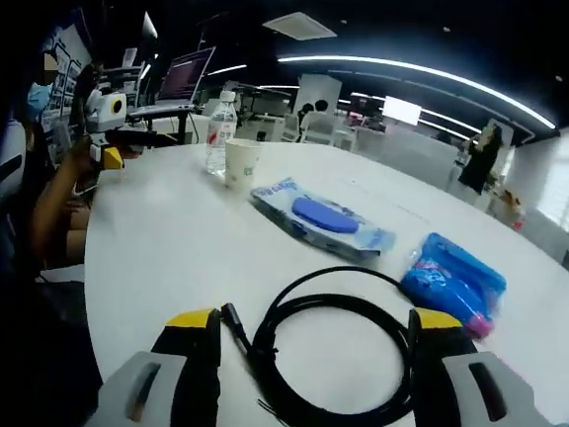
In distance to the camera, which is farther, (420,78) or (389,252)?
(420,78)

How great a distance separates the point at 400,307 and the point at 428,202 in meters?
0.51

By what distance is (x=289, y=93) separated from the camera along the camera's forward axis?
4.85 meters

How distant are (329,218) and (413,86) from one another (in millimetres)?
5508

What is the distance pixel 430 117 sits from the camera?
3824 millimetres

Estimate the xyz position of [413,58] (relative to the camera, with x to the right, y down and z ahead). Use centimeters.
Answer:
(212.9, -277.6, 241.9)

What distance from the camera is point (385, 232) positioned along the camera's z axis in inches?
11.14

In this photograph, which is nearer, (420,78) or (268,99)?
(420,78)

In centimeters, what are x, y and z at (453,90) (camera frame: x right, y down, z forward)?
(356.5, -278.5, 287.3)

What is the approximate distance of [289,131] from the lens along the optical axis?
11.251ft

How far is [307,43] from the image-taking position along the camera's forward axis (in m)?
3.25

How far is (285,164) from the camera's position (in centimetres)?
58.4

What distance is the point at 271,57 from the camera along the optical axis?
4245mm

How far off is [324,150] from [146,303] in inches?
37.70

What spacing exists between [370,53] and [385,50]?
367mm

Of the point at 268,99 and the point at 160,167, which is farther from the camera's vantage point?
the point at 268,99

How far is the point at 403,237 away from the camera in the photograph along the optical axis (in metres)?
0.31

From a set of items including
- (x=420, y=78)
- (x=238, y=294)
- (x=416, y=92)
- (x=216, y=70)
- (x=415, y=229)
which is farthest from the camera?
(x=216, y=70)

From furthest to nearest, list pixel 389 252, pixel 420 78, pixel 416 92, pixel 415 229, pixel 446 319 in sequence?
pixel 416 92 → pixel 420 78 → pixel 415 229 → pixel 389 252 → pixel 446 319

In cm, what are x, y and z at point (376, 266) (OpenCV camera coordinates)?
(11.2, 6.5, 23.5)

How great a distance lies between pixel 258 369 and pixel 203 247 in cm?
14.7

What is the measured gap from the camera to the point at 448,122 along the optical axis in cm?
362.0

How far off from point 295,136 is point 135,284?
341.3 centimetres
